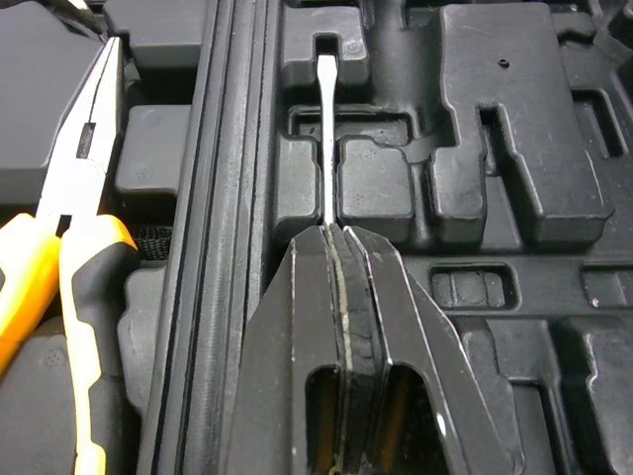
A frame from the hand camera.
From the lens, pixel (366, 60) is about 130 millimeters away.
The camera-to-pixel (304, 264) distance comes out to 70 millimeters.
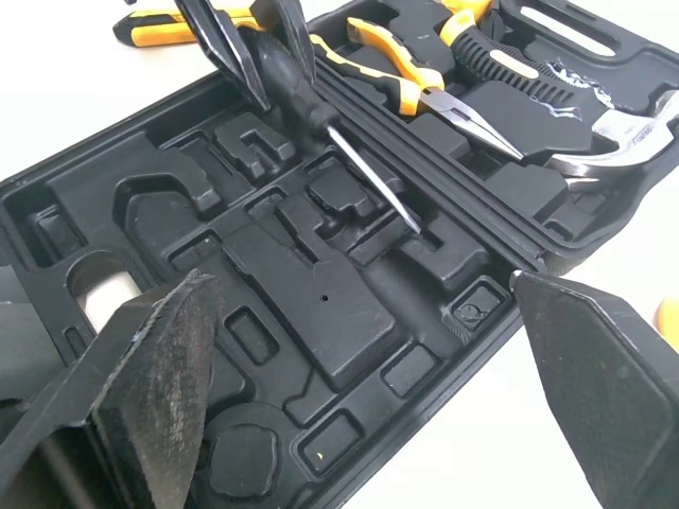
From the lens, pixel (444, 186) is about 220 millimeters away.
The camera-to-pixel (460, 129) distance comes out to 242 millimeters.
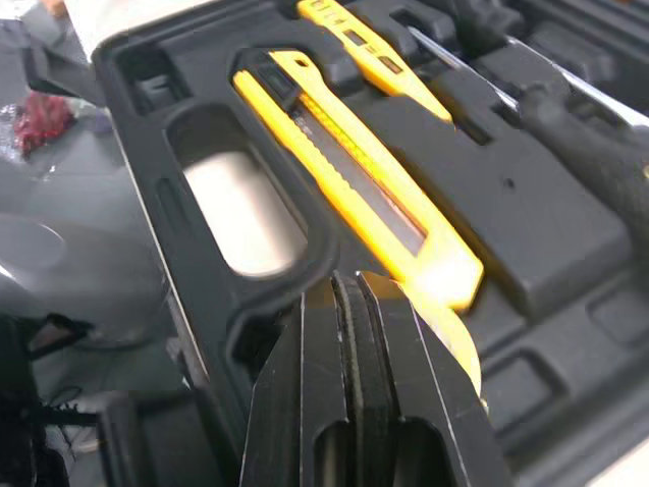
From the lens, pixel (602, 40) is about 158 millimeters away.
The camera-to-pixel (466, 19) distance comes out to 180 millimeters.
